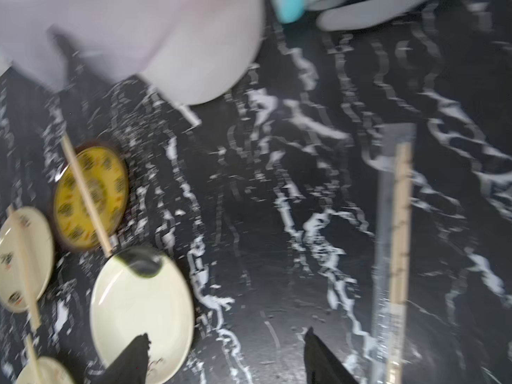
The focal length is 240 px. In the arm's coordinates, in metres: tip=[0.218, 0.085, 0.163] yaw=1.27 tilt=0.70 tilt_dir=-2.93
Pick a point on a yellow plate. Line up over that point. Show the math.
Yellow plate: at (105, 171)
Going straight down, the gripper lands at: (286, 287)
Offset right in the picture: about -0.246 m
Offset up in the picture: about 0.135 m
Picture right, in the arm's axes = (cos(yaw), sin(yaw)) = (cos(1.27), sin(1.27)) = (0.296, 0.955)
Picture up, in the arm's axes = (-sin(yaw), cos(yaw)) = (-0.955, 0.296)
Move = offset right * picture right + offset up * picture up = -0.246 * (0.296, 0.955) + 0.135 * (-0.955, 0.296) = (-0.202, -0.195) m
Target = tip + move = (0.218, 0.085) + (-0.202, -0.195) = (0.016, -0.110) m
Length of the move = sqrt((-0.202)^2 + (-0.195)^2) = 0.281 m
Lined up to begin with (within 0.02 m)? 0.281 >= 0.02, so no
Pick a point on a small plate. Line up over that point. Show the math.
Small plate: at (35, 232)
Going straight down, the gripper lands at: (286, 287)
Offset right in the picture: about -0.391 m
Offset up in the picture: about 0.057 m
Picture right, in the arm's axes = (cos(yaw), sin(yaw)) = (cos(1.27), sin(1.27)) = (0.296, 0.955)
Picture up, in the arm's axes = (-sin(yaw), cos(yaw)) = (-0.955, 0.296)
Move = offset right * picture right + offset up * picture up = -0.391 * (0.296, 0.955) + 0.057 * (-0.955, 0.296) = (-0.170, -0.357) m
Target = tip + move = (0.218, 0.085) + (-0.170, -0.357) = (0.048, -0.272) m
Length of the move = sqrt((-0.170)^2 + (-0.357)^2) = 0.395 m
Lined up to begin with (within 0.02 m)? 0.395 >= 0.02, so no
